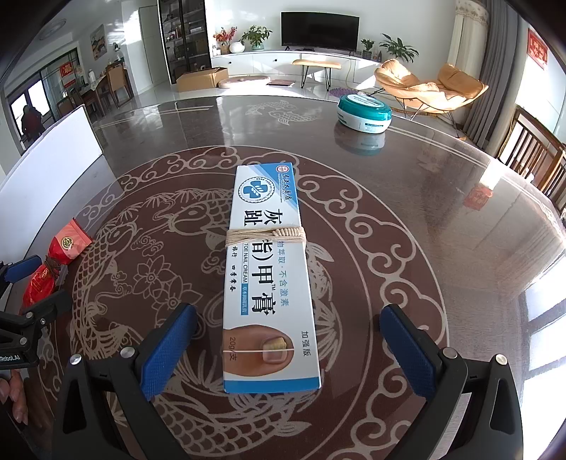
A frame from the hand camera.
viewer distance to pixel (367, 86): 184.4 cm.
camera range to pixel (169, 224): 15.0 cm.
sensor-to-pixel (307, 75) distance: 190.1 cm.
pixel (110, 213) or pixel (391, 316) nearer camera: Pixel (391, 316).
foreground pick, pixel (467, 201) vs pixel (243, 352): Pixel (243, 352).
